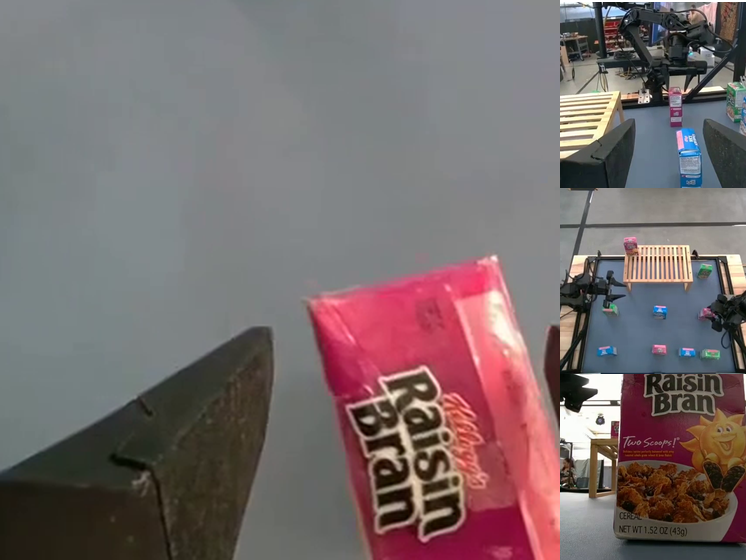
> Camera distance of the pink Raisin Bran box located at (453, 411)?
114 mm
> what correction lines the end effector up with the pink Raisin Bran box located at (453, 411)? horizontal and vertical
7 mm to the right, 13 mm down
